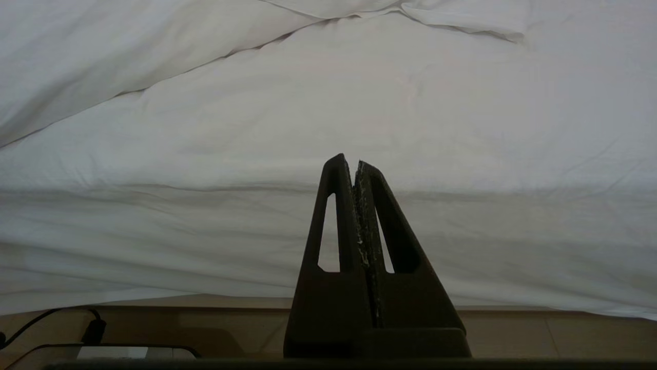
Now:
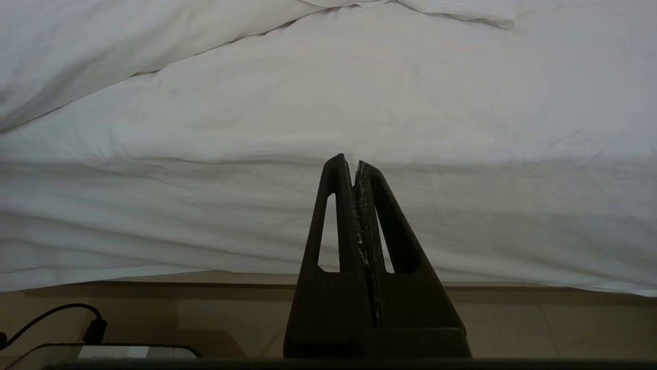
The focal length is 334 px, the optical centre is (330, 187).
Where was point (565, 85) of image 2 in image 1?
[580, 105]
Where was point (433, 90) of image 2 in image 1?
[439, 110]
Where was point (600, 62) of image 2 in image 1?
[616, 79]
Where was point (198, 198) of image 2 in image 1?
[188, 225]
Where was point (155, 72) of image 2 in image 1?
[142, 90]
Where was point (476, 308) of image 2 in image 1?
[479, 323]
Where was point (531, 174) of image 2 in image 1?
[544, 202]
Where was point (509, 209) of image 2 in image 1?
[520, 238]
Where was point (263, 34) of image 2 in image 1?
[258, 47]
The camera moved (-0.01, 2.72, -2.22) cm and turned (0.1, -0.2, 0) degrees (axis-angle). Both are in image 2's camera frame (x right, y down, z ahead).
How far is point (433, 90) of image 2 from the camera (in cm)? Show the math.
Same point in image 1: (439, 110)
Lens distortion: small
Without the rotation = (439, 110) rotated by (-0.1, 0.2, 0) degrees = (440, 111)
Disparity in y = 111 - 90 = 21 px
Pixels from centre = 111 - 187 = -76 px
Depth = (focal length * move down - pixels from centre * move ahead) / disparity = (334 * 2.72 - (-76) * (-2.22)) / 21 = (908.48 - 168.72) / 21 = 739.76 / 21 = 35.2 cm
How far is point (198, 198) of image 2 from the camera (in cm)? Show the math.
Same point in image 1: (188, 225)
Lens distortion: small
Without the rotation = (188, 225) rotated by (-0.1, 0.2, 0) degrees = (189, 226)
Disparity in y = 226 - 198 = 28 px
Pixels from centre = 226 - 187 = 39 px
Depth = (focal length * move down - pixels from centre * move ahead) / disparity = (334 * 2.72 - 39 * (-2.22)) / 28 = (908.48 - (-86.58)) / 28 = 995.06 / 28 = 35.5 cm
